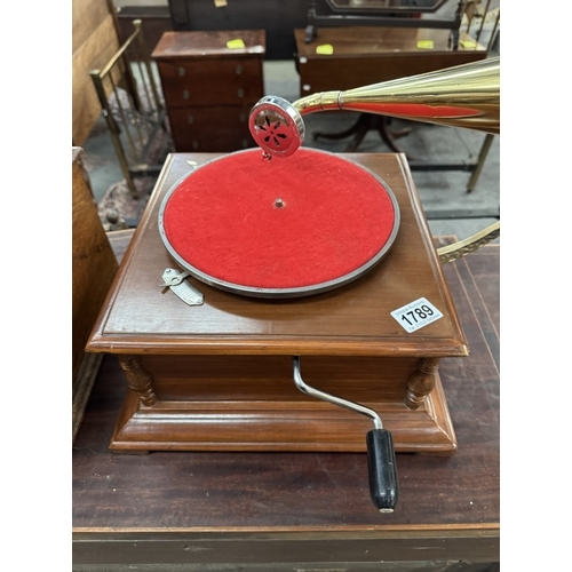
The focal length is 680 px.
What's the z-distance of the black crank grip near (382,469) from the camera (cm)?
The black crank grip near (382,469) sits about 60.5 cm away.
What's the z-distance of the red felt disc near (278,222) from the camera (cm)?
The red felt disc near (278,222) sits about 72.3 cm away.
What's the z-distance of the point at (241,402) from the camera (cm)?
The point at (241,402) sits about 74.1 cm away.
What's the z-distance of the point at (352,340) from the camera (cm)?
The point at (352,340) sits about 63.3 cm away.
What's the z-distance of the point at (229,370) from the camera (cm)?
The point at (229,370) sits about 70.2 cm away.
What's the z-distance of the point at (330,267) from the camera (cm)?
The point at (330,267) sits about 67.6 cm away.
